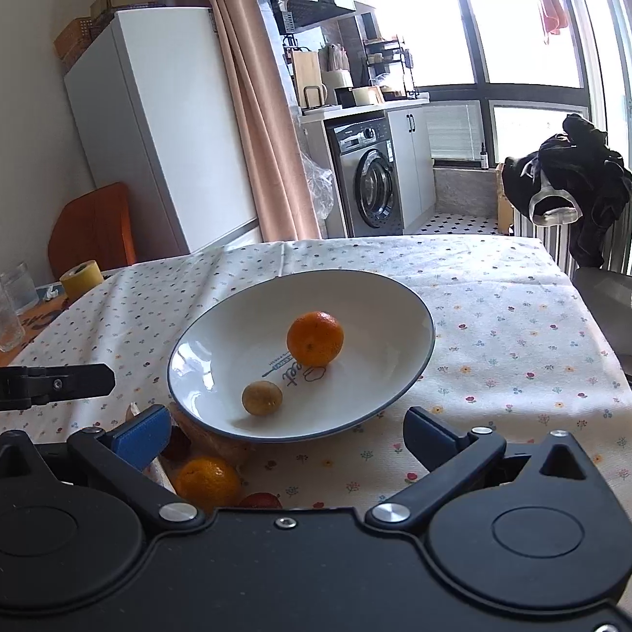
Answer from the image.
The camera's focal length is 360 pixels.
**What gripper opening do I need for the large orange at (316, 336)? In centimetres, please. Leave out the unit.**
4.4

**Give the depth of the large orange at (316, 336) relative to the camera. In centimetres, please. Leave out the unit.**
27.7

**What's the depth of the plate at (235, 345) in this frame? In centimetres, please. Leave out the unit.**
33.1

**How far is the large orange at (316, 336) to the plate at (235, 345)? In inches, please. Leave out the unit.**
3.5

